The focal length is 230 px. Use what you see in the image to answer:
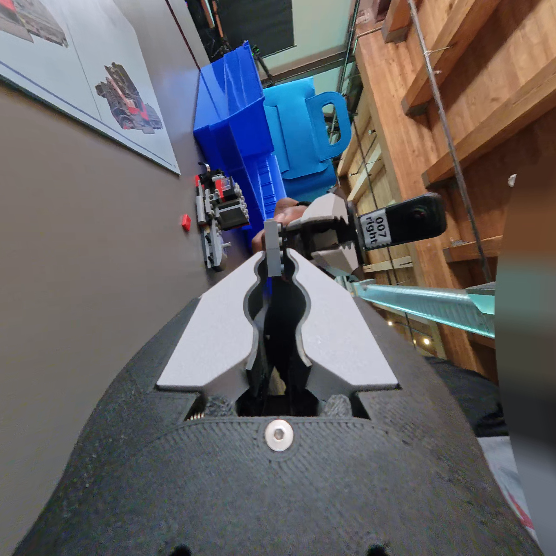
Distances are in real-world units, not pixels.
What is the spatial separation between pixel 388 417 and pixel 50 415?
10.5 centimetres

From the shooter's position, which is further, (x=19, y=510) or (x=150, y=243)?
(x=150, y=243)

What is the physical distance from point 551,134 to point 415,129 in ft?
6.300

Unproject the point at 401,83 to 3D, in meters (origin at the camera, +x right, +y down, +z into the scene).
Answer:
(1.972, -3.113, 3.734)

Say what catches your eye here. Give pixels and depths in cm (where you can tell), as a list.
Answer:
- lighter blue case (303, 132): 66.3 cm
- blue bin (228, 120)

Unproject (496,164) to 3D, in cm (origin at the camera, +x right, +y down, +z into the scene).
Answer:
(254.8, -132.4, 271.6)

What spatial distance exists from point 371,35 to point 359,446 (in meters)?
5.665

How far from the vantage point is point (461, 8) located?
2.346 metres

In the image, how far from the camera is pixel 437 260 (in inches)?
144.83

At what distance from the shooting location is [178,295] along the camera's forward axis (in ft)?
0.572

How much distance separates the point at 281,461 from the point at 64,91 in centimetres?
17.7

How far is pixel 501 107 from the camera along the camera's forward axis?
220.4 cm

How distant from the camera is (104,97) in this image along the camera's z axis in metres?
0.143

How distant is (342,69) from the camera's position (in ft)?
15.124

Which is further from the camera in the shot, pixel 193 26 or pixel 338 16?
pixel 338 16

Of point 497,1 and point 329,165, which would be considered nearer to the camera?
point 329,165

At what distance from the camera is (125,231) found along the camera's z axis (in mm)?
134

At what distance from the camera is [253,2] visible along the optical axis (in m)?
3.172
